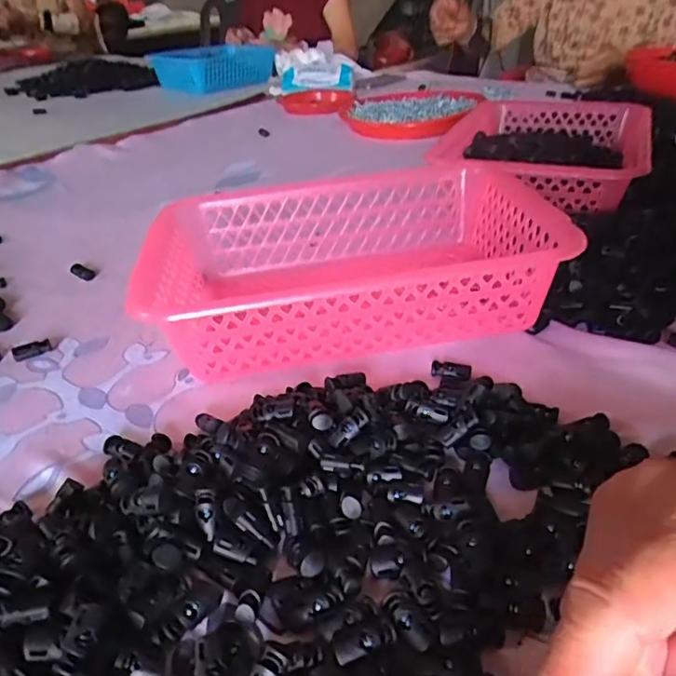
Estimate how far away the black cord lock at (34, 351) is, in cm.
45.5
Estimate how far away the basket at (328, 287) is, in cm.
47.6
